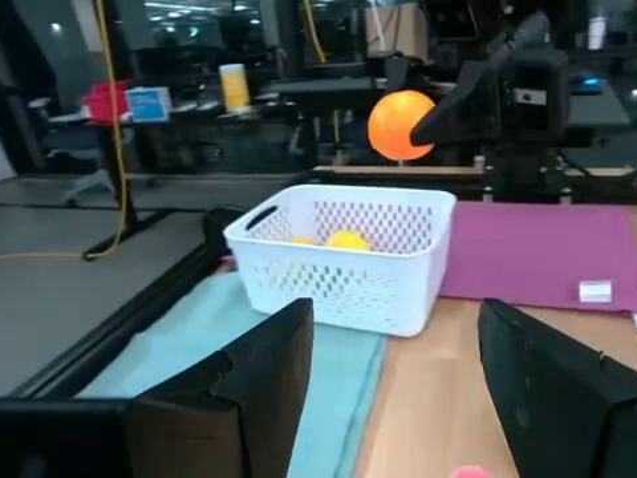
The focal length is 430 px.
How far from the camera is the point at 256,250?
1.210 feet

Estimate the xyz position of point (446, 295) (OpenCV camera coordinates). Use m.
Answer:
(0.123, 0.054, 0.403)

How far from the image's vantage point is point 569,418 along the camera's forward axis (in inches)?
2.50

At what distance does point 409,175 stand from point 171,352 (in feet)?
1.569

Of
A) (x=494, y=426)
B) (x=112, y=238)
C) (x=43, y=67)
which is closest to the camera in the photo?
(x=494, y=426)

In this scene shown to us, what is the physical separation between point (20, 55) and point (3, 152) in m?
0.845

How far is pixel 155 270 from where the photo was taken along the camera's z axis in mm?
2304

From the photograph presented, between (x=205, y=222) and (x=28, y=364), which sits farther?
(x=28, y=364)

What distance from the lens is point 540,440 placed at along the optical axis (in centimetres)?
7.2

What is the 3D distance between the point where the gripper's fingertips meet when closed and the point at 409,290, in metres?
0.223

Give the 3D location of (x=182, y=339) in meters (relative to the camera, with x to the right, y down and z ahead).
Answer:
(-0.120, 0.089, 0.393)

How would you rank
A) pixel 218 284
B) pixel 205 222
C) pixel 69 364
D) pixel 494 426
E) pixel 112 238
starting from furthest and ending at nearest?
pixel 112 238, pixel 205 222, pixel 218 284, pixel 69 364, pixel 494 426

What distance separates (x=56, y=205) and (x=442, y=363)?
3.805 meters

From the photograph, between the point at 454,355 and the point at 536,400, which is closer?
the point at 536,400

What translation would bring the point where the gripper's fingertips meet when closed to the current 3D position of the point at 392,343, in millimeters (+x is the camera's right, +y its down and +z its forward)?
(41, 67, 247)

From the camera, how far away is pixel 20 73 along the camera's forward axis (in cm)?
374.6

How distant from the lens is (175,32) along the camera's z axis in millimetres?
3402

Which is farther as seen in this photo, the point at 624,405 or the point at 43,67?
the point at 43,67

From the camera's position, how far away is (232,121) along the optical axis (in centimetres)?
193.0

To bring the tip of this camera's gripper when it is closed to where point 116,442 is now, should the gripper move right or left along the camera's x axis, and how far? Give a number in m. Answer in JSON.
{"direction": "left", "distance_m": 0.037}

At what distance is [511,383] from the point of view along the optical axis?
3.28 inches

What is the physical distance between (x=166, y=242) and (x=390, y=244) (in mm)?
2360

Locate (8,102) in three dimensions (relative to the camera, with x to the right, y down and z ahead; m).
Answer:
(-2.570, -1.135, 3.832)

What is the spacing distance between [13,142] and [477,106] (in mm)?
4617

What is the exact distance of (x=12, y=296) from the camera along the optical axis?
2.247 metres

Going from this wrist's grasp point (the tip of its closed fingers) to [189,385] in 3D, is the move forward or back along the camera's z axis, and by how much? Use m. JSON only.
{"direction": "back", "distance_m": 0.043}

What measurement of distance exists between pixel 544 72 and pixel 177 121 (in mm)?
1971
